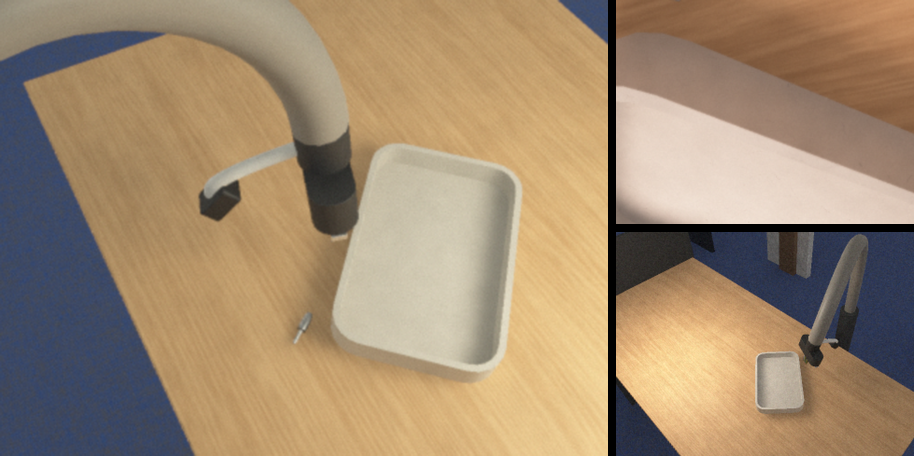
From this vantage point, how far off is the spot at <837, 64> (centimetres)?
~16.6 cm
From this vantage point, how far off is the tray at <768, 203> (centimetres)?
~24.6 cm
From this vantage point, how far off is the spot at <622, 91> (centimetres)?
~15.9 cm
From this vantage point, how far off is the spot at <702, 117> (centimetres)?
~15.8 cm
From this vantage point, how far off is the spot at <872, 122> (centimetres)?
~17.8 cm
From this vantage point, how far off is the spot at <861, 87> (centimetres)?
~17.1 cm
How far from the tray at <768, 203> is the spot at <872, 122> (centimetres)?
~9.6 cm
